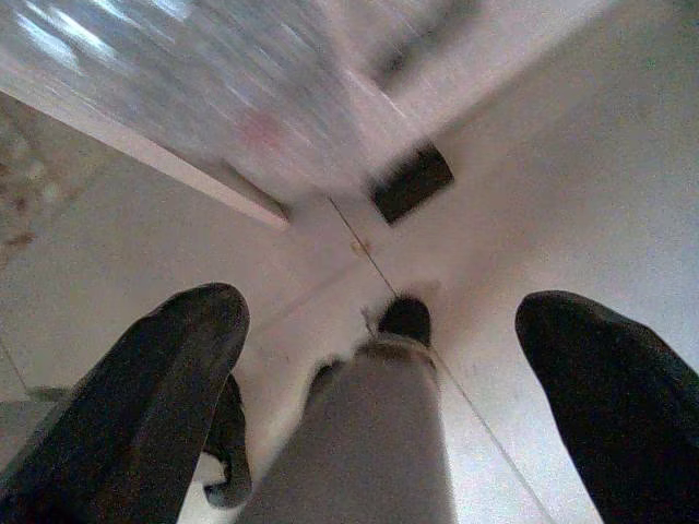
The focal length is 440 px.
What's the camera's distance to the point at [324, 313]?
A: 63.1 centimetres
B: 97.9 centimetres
A
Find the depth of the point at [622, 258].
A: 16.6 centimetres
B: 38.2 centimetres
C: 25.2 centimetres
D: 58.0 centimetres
D
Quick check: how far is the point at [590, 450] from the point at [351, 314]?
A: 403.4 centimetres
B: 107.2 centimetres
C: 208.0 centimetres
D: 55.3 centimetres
D
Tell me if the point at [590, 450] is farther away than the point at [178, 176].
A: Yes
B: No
B
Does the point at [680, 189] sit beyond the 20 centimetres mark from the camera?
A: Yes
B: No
A
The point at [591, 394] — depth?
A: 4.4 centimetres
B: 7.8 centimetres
B
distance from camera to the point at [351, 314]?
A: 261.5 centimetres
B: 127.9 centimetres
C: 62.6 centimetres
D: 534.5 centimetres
C
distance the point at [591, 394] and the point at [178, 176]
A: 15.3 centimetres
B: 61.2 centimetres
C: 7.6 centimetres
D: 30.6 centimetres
D
